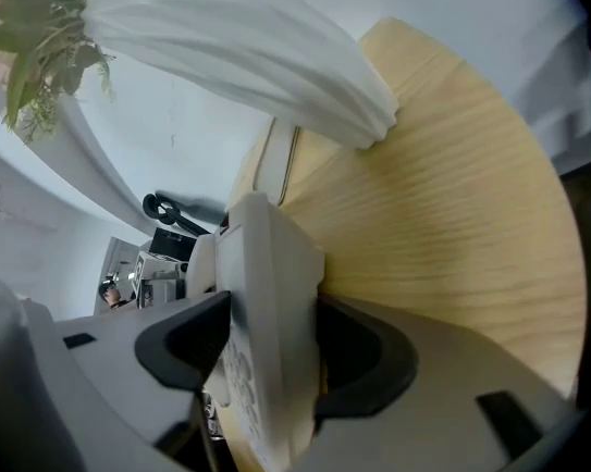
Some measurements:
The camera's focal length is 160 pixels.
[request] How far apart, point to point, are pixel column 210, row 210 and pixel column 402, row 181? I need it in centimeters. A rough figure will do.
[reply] Best guess: 94 cm.
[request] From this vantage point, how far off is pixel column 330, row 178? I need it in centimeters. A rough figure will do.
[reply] About 14 cm from the camera.
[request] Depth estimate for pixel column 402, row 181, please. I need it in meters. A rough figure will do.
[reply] About 0.08 m from the camera.
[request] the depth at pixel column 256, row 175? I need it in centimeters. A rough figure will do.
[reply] Its depth is about 19 cm.
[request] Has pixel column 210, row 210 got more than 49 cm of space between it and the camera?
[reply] yes
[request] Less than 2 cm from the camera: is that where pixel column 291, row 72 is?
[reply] no
